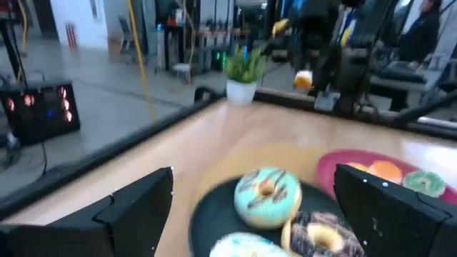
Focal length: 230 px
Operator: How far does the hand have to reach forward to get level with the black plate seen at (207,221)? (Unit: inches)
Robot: 4.6in
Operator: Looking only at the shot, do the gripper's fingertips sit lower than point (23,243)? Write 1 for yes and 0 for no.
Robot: 0
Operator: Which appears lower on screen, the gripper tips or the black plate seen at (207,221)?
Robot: the black plate seen at (207,221)
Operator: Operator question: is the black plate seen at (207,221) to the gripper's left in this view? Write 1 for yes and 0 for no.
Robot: 1
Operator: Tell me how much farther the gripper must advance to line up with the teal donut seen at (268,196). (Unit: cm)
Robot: 13.4cm
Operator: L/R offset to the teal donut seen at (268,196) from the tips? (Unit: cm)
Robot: 3.4cm to the right
